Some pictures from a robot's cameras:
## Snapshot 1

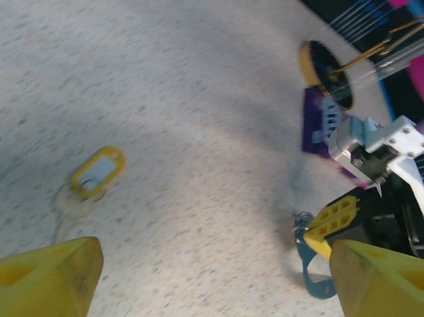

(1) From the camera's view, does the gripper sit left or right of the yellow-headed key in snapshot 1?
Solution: Right.
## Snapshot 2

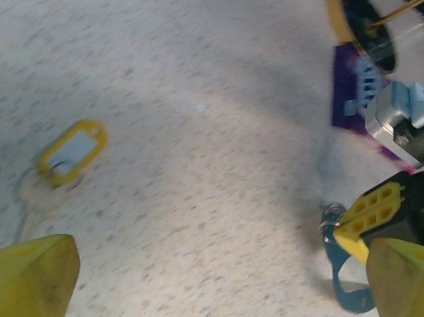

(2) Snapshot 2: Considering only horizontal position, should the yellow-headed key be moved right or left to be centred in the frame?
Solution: Right.
